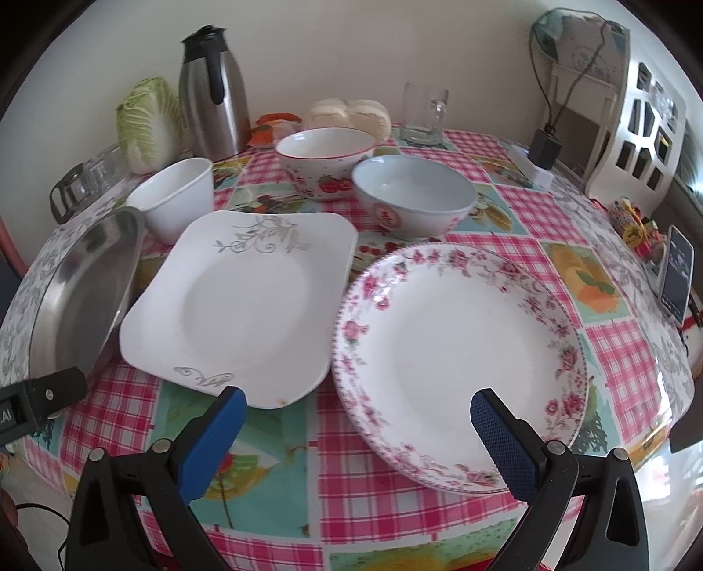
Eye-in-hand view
Question: Range to the point at (470,184)?
A) 0.112 m
B) 0.440 m
C) 0.222 m
Answer: C

Question: Depth estimate for the point at (382,394), please.
A) 0.154 m
B) 0.072 m
Answer: A

Question: Which is more close to camera, the point at (284,210) or the point at (451,151)?
A) the point at (451,151)
B) the point at (284,210)
Answer: B

Question: What's the range from the camera to the point at (320,351)?
A) 0.154 m
B) 0.098 m
Answer: A

Question: please estimate depth for the point at (411,124)
A) 0.138 m
B) 0.285 m
C) 0.409 m
D) 0.198 m
Answer: C

Question: Using depth, how far is the point at (320,351) from the point at (382,394)?
A) 0.045 m
B) 0.141 m
C) 0.025 m
D) 0.079 m
Answer: A

Question: how far away is the point at (409,276) from the camera in this shot
A) 0.202 m
B) 0.109 m
Answer: A

Question: Distance from the point at (409,276) to the point at (284,210)?
A) 0.167 m
B) 0.364 m
C) 0.076 m
D) 0.795 m
Answer: A

